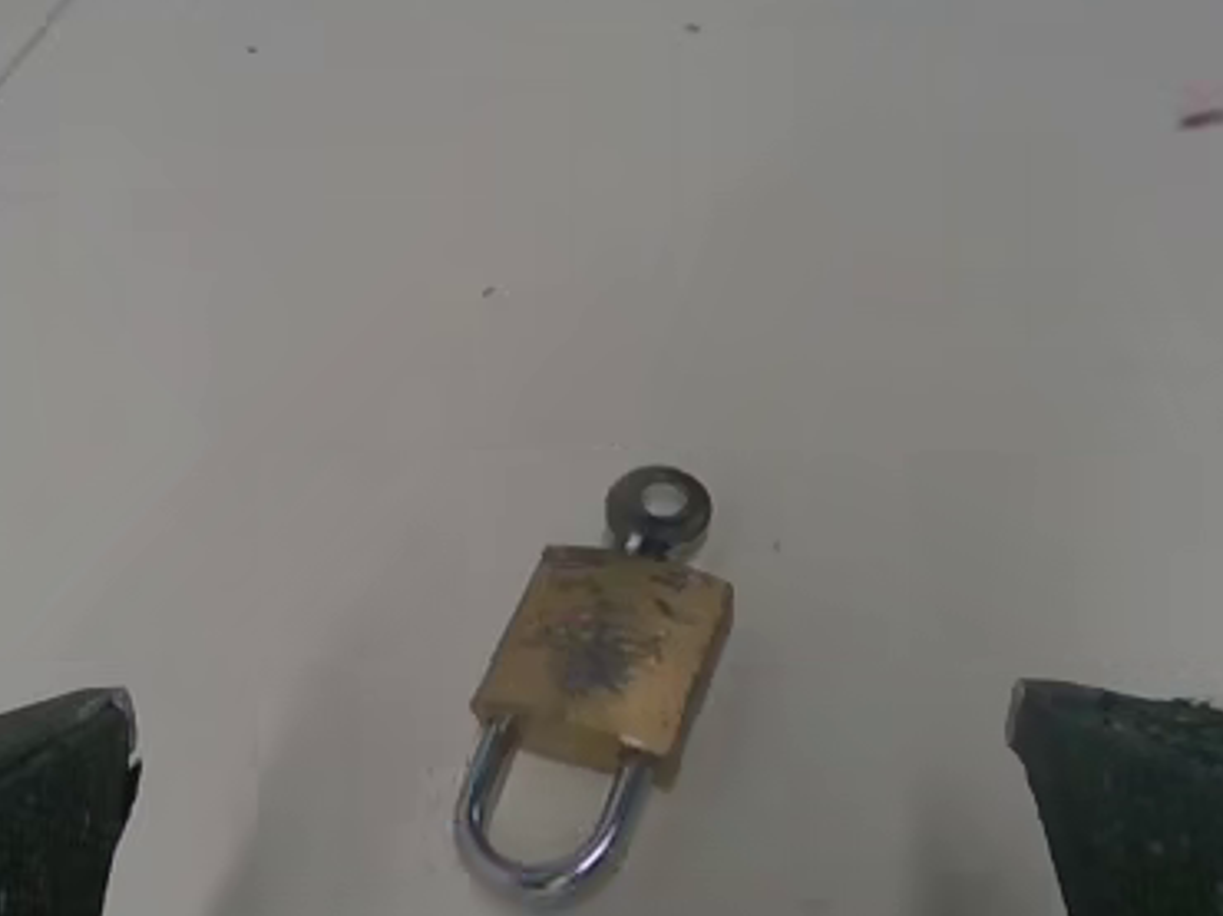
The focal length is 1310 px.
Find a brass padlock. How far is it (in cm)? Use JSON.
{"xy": [606, 659], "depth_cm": 13.9}
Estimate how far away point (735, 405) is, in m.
0.16
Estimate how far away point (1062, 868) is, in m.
0.10
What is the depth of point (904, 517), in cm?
14.9
